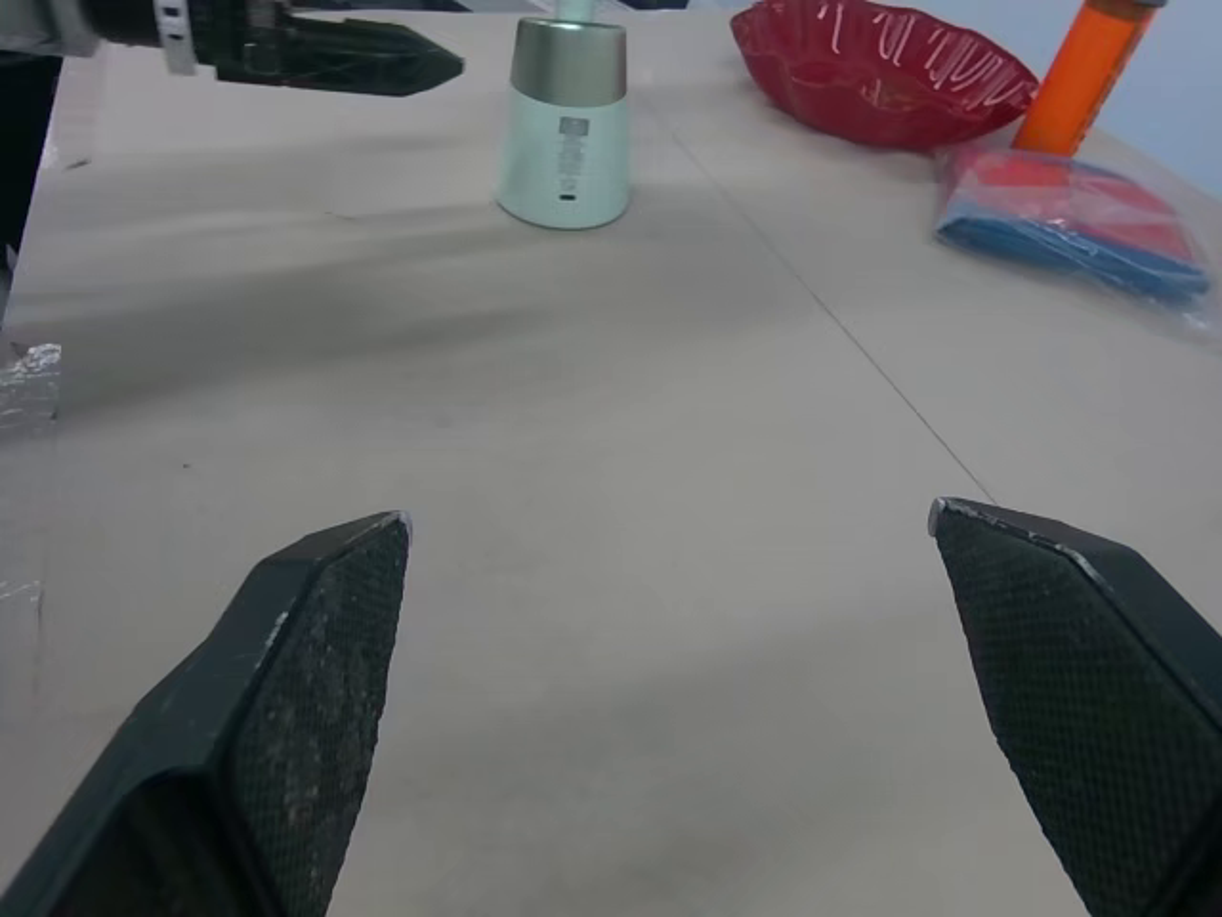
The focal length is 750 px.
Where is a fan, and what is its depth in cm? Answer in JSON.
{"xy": [562, 113], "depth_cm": 38.8}
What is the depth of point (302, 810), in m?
0.065
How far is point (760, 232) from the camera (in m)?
0.453
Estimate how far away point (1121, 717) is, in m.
0.065
